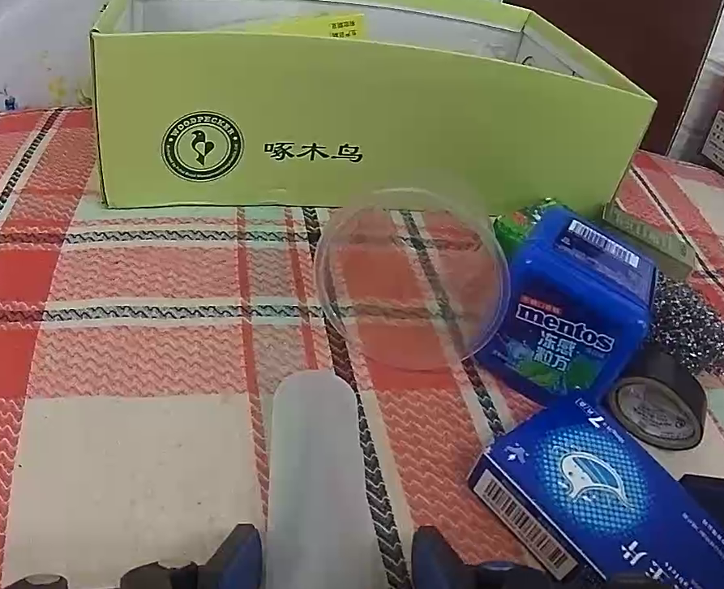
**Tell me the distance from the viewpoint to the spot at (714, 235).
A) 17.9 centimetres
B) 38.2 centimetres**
B

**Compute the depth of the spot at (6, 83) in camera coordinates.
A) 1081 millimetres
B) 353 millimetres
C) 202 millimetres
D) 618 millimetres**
B

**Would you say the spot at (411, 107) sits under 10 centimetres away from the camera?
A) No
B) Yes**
A

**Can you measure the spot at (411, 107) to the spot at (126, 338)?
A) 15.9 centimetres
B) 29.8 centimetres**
A

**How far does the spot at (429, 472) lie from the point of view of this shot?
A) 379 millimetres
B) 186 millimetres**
B

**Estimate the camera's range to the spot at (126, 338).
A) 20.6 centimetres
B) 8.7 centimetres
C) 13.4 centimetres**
A

